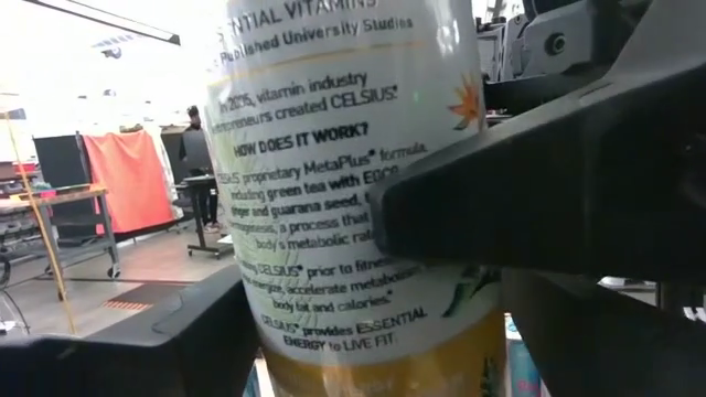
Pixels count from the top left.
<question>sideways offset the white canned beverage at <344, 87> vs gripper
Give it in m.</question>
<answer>left: 0.012 metres</answer>
